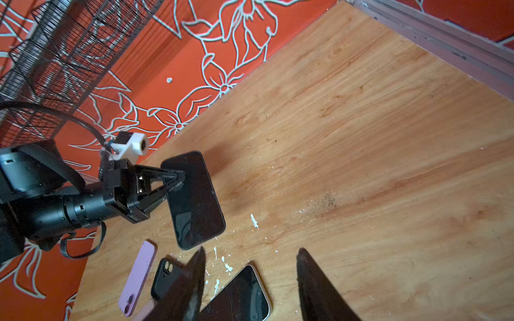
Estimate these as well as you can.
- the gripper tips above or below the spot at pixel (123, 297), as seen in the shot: Above
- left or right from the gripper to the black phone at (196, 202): Left
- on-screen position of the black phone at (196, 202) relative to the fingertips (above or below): Above
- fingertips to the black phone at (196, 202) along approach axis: 17cm
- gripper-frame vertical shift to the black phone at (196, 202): Down: 11cm
